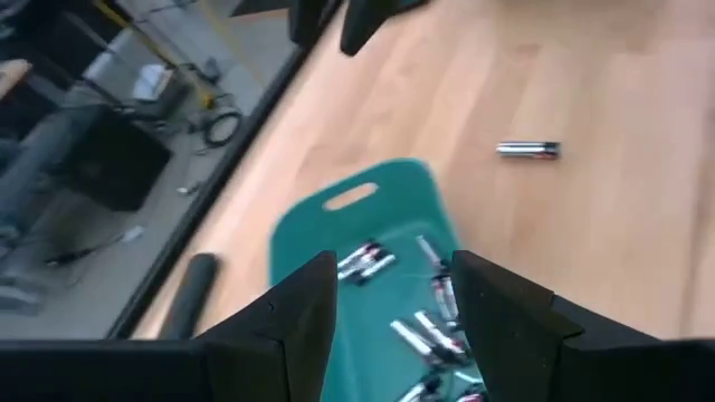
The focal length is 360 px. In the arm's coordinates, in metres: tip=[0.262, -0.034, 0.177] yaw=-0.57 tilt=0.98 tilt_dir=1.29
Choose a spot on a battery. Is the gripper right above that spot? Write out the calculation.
Battery: at (537, 150)
Spot straight below the gripper: (481, 365)
Offset right in the picture ≈ 0.078 m
Offset up in the picture ≈ 0.170 m
Picture right, in the arm's axes = (cos(yaw), sin(yaw)) = (cos(-0.57), sin(-0.57)) = (0.842, -0.540)
Picture up, in the arm's axes = (-sin(yaw), cos(yaw)) = (0.540, 0.842)
Move = offset right * picture right + offset up * picture up = 0.078 * (0.842, -0.540) + 0.170 * (0.540, 0.842) = (0.157, 0.101) m
Target = tip + move = (0.262, -0.034) + (0.157, 0.101) = (0.419, 0.067) m
Length of the move = sqrt(0.157^2 + 0.101^2) = 0.187 m
Lined up (within 0.02 m)? 0.187 >= 0.02, so no
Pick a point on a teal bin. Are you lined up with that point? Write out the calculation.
Teal bin: at (375, 367)
Spot straight below the gripper: (481, 365)
Offset right in the picture ≈ -0.081 m
Offset up in the picture ≈ 0.004 m
Picture right, in the arm's axes = (cos(yaw), sin(yaw)) = (cos(-0.57), sin(-0.57)) = (0.842, -0.540)
Picture up, in the arm's axes = (-sin(yaw), cos(yaw)) = (0.540, 0.842)
Move = offset right * picture right + offset up * picture up = -0.081 * (0.842, -0.540) + 0.004 * (0.540, 0.842) = (-0.066, 0.047) m
Target = tip + move = (0.262, -0.034) + (-0.066, 0.047) = (0.196, 0.013) m
Length of the move = sqrt((-0.066)^2 + 0.047^2) = 0.081 m
Lined up (within 0.02 m)? 0.081 >= 0.02, so no
